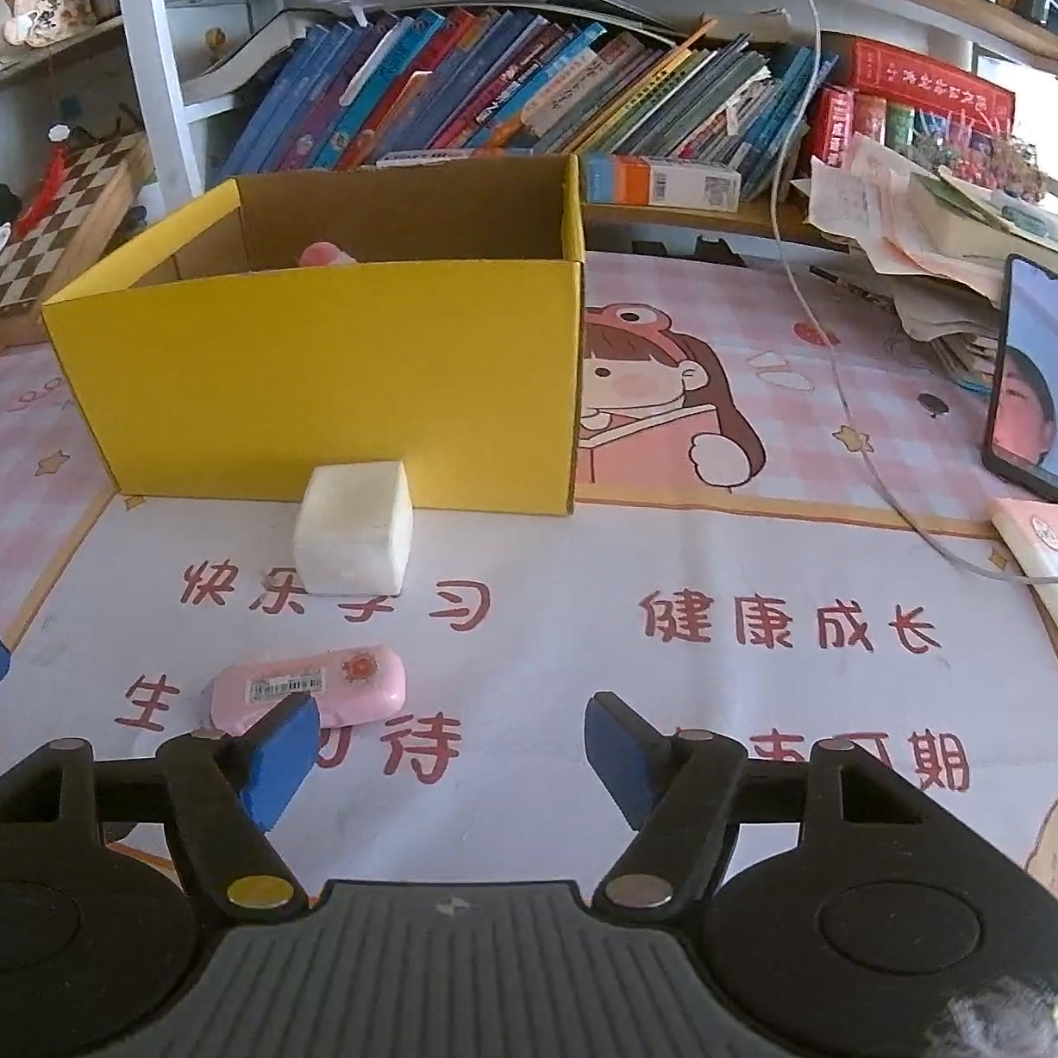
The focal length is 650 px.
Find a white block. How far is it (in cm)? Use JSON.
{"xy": [354, 530], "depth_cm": 24.4}
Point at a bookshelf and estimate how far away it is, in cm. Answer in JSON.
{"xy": [514, 82], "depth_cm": 48.6}
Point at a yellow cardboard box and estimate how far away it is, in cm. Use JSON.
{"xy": [333, 384], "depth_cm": 24.7}
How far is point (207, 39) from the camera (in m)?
0.529
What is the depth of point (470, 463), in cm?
26.7
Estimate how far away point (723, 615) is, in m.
0.237
